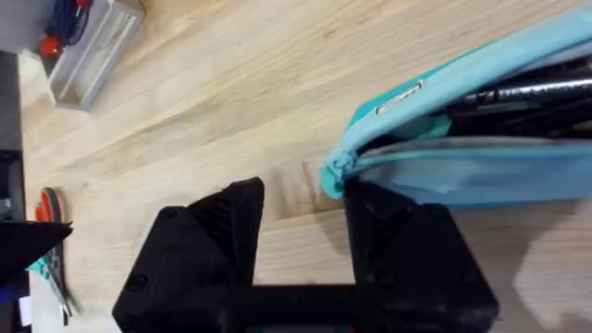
<question>Is the surface at (567, 213) farther from the camera than the grey tray located at (93, 46), or is it the other way around?</question>
<answer>the grey tray located at (93, 46)</answer>
<question>Is the black pen located at (527, 92) farther from the camera than the surface at (174, 58), or is it the other way around?</question>
<answer>the surface at (174, 58)</answer>
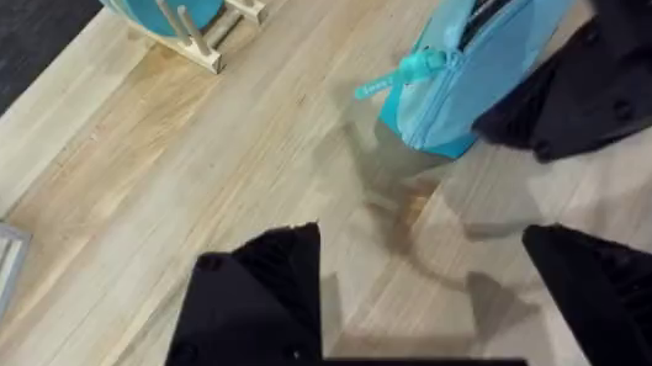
<question>Is the surface at (609, 70) farther from the camera than the wooden stand located at (202, 51), or is it the other way around?</question>
<answer>the wooden stand located at (202, 51)</answer>
